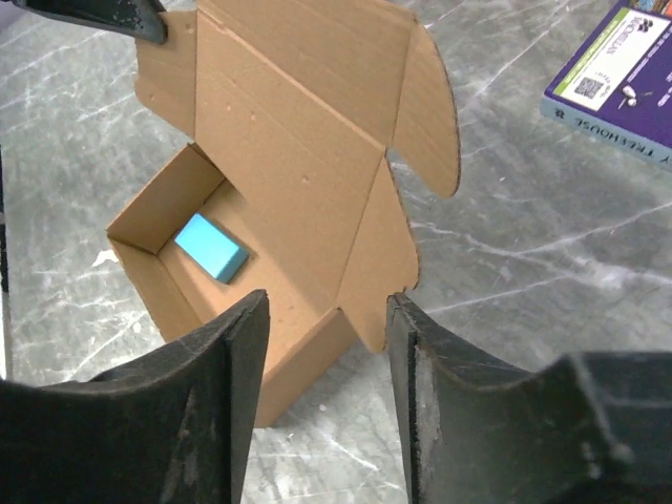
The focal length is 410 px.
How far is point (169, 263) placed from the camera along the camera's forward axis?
33.5 centimetres

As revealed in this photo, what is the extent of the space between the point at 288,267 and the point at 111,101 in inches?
12.47

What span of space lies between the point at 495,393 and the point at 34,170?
556 mm

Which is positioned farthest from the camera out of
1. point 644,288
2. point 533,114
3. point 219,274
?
point 219,274

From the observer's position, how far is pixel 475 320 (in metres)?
0.239

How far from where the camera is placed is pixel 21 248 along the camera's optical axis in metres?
0.416

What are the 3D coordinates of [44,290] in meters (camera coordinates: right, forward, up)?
(-0.280, 0.382, -0.039)

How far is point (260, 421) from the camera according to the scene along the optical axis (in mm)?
247

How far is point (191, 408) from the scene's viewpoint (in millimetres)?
75

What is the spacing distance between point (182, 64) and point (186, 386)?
249mm

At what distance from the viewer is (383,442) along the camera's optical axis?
23.4 cm

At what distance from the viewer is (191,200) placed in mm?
331

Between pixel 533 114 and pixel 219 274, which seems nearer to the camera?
pixel 533 114

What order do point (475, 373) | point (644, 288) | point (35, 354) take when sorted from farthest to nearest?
point (35, 354)
point (644, 288)
point (475, 373)

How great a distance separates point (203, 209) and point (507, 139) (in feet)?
0.781

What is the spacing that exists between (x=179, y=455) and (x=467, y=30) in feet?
1.105

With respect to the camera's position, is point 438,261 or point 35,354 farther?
point 35,354

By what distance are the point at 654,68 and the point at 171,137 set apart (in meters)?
0.375

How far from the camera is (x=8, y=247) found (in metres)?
0.426

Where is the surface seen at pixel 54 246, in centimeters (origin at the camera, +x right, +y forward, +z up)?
(-28.3, 39.9, 0.3)

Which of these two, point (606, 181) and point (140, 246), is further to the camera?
point (140, 246)

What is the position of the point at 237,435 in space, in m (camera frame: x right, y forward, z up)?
(-0.027, 0.105, -0.048)

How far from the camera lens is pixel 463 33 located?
0.311 meters
